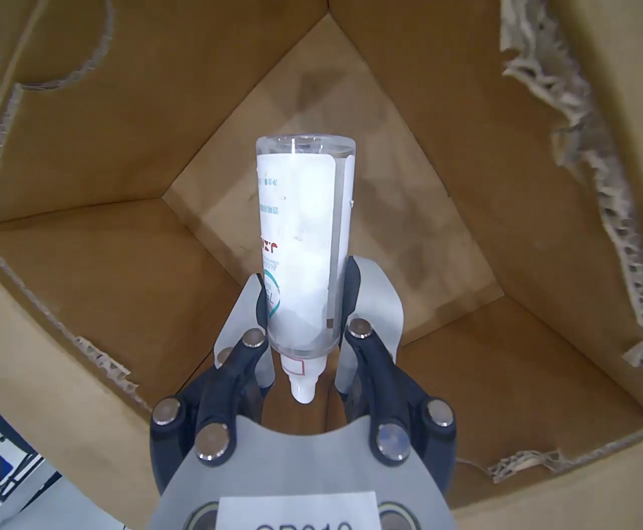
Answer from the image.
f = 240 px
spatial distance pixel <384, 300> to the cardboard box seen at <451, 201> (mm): 170
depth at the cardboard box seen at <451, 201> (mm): 214
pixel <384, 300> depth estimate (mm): 98
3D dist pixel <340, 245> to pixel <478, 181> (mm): 114
